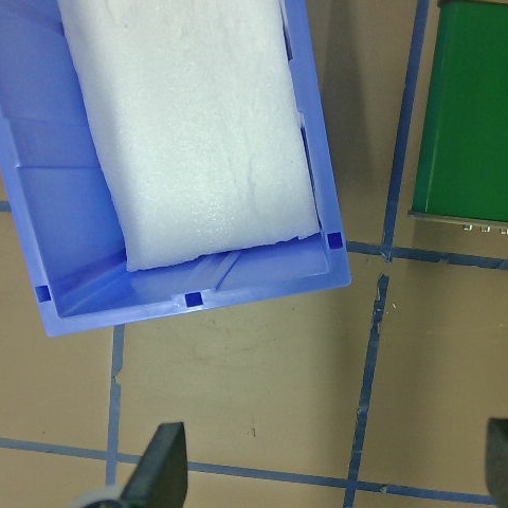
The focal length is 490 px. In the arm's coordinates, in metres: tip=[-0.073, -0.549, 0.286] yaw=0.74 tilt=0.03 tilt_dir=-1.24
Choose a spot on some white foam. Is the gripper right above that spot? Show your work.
White foam: pixel (186, 82)
Going straight down, the gripper lands at: (313, 273)
Gap right in the picture ≈ -0.100 m
Gap up in the picture ≈ 0.163 m
Picture right, in the arm's axes = (cos(yaw), sin(yaw)) = (cos(0.74), sin(0.74)) = (0.738, 0.674)
Picture up, in the arm's axes = (-sin(yaw), cos(yaw)) = (-0.674, 0.738)
Move = gap right * picture right + gap up * picture up = -0.100 * (0.738, 0.674) + 0.163 * (-0.674, 0.738) = (-0.184, 0.053) m
Goal = tip + move = (-0.073, -0.549) + (-0.184, 0.053) = (-0.257, -0.496) m
Length of the move = sqrt((-0.184)^2 + 0.053^2) = 0.191 m
Lined up (within 0.02 m)? 0.191 >= 0.02, so no
